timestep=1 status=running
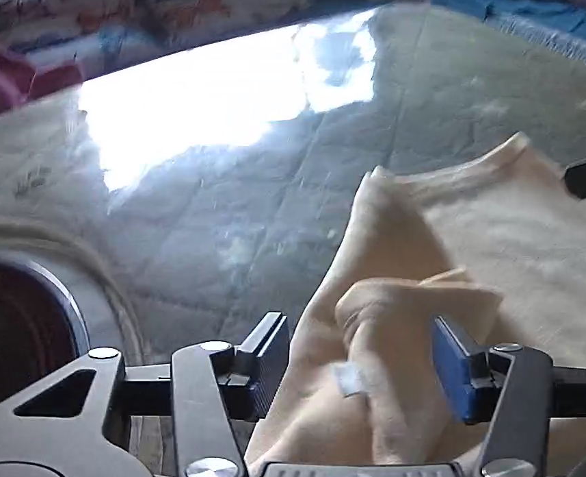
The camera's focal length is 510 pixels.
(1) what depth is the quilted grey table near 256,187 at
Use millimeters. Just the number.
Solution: 310
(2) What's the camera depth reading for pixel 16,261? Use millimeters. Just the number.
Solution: 281
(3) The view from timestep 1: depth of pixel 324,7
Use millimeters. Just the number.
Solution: 1797
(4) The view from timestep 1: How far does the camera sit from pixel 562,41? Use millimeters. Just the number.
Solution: 1369
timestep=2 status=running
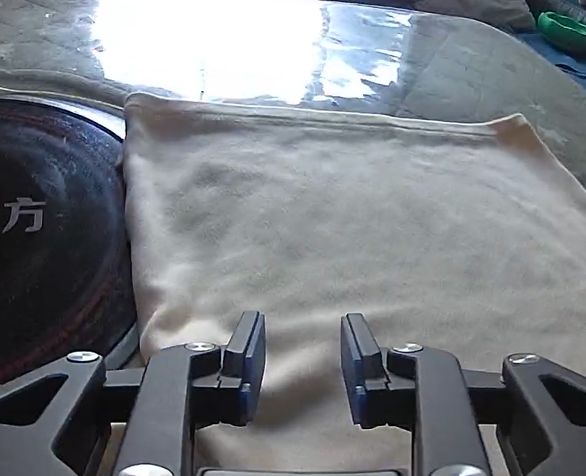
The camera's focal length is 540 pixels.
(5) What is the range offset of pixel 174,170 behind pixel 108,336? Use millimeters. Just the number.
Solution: 66
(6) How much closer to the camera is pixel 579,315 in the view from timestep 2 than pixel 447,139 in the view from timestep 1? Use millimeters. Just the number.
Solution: 101
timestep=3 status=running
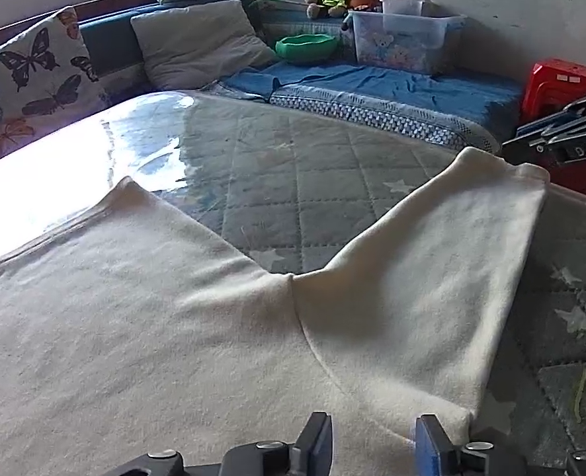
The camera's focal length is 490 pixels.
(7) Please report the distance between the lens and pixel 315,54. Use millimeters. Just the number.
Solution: 2076
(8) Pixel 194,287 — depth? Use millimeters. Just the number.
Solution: 265
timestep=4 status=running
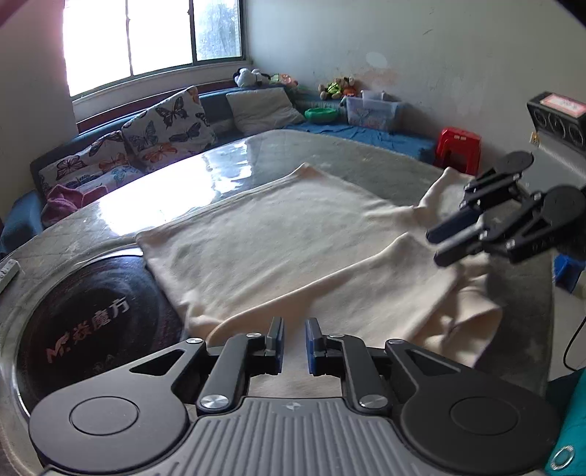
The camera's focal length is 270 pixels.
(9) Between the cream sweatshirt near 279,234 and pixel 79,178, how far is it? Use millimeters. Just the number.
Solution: 1615
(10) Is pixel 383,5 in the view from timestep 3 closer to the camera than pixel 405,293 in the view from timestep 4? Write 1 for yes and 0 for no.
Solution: 0
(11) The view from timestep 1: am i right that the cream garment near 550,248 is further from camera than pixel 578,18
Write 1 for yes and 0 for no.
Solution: 0
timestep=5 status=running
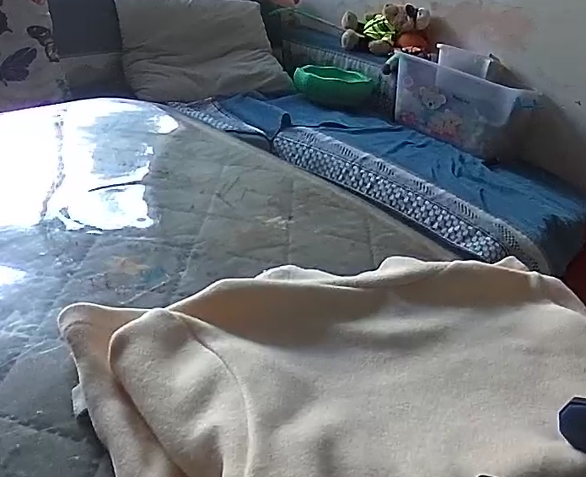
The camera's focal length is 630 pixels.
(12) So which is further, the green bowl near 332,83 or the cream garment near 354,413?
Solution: green bowl
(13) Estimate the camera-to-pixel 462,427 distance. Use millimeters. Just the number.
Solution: 216
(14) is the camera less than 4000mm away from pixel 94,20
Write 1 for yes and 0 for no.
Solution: 1
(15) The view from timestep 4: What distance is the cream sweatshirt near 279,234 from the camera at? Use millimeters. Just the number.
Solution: 296
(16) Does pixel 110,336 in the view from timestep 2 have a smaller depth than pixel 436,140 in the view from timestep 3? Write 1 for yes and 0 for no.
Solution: 1
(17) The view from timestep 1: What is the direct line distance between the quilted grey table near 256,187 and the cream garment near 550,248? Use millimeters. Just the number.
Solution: 174
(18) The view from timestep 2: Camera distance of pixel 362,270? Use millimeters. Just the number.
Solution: 233
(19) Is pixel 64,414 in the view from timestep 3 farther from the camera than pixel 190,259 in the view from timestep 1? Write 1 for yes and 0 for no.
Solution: 0
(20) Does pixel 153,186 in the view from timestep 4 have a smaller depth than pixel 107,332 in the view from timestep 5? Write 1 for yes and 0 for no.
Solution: 0
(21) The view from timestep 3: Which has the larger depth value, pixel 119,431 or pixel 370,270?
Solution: pixel 370,270
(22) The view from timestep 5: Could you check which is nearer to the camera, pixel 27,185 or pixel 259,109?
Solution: pixel 27,185
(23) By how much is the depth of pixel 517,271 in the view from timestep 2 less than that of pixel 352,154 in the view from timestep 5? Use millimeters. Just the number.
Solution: 1436
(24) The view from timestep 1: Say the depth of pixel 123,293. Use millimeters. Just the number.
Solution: 250
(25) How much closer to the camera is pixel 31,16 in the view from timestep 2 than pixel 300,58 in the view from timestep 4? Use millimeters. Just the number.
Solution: 1827
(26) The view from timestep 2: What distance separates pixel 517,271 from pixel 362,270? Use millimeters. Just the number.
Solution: 84
